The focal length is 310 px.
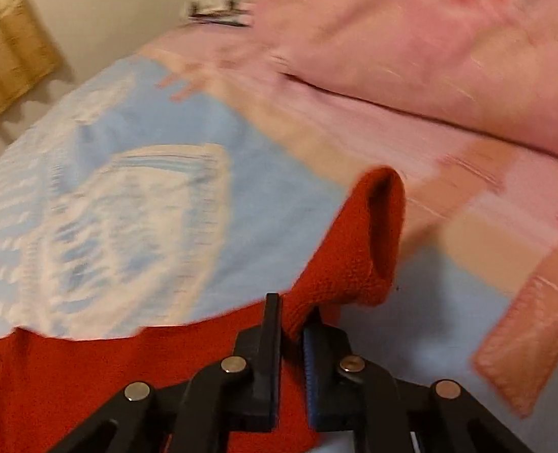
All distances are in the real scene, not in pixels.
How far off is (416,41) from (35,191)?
26.11 inches

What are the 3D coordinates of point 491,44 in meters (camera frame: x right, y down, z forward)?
(0.177, -0.152, 0.183)

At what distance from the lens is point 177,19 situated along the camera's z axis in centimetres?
158.2

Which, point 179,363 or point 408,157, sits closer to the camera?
point 179,363

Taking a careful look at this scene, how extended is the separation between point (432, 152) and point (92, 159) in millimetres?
508

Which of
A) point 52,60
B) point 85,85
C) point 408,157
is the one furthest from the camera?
point 52,60

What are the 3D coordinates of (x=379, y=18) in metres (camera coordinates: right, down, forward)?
(0.099, -0.207, 0.248)

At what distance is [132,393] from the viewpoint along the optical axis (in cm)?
6.2

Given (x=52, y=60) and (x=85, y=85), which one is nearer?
(x=85, y=85)

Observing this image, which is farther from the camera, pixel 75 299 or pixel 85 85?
pixel 85 85

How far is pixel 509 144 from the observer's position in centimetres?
22.0

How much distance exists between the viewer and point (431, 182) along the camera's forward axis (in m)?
0.225

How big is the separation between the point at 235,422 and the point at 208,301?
0.590ft

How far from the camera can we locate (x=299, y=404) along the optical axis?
0.137m

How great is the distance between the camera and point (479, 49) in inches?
7.53

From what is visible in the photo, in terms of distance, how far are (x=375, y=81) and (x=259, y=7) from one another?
0.226 m

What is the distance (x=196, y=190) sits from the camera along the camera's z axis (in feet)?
1.082

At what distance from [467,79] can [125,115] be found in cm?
57.3

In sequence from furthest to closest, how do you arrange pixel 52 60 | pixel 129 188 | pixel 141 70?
pixel 52 60, pixel 141 70, pixel 129 188

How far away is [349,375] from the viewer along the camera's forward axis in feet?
0.232

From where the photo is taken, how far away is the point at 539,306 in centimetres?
13.1

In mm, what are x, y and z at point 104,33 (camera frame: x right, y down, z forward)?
(-1059, -1148, 1384)

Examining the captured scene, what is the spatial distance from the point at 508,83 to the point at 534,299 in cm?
17.2
